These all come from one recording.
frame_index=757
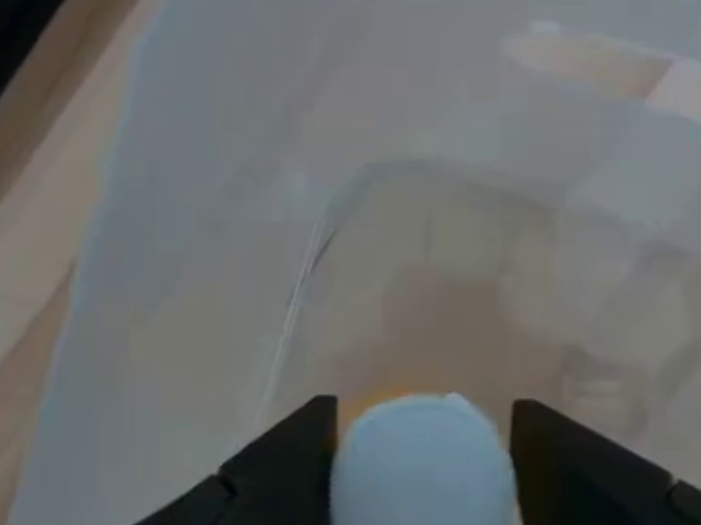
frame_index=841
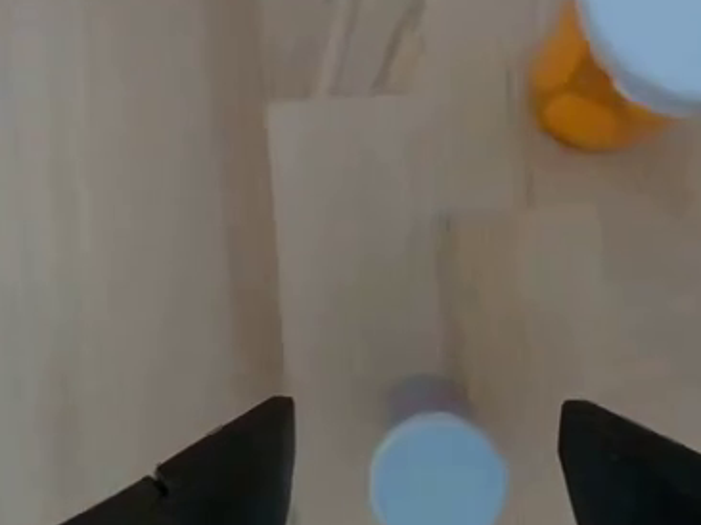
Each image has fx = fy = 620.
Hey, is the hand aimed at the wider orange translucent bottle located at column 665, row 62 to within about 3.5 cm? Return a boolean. false
